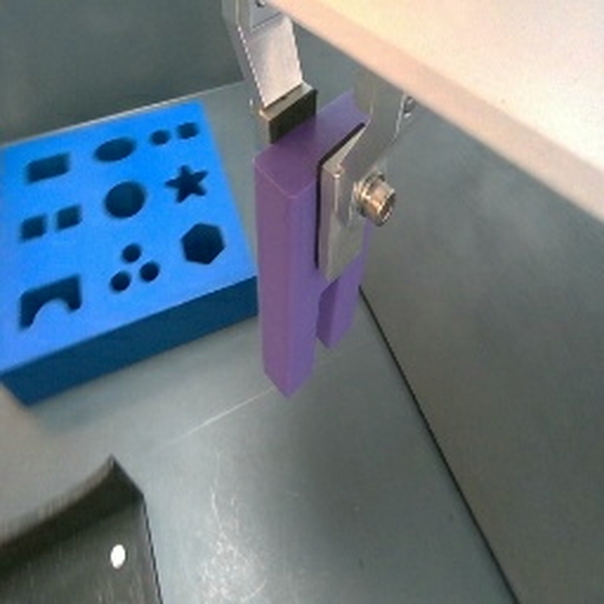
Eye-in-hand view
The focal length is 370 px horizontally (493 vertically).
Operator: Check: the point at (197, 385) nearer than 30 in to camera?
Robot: Yes
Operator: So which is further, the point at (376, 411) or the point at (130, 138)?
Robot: point at (130, 138)
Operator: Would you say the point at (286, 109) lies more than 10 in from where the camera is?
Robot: No
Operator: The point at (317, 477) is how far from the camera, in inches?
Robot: 12.6
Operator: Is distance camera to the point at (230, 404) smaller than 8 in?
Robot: No
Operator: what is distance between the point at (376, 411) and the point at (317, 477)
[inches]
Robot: 2.9
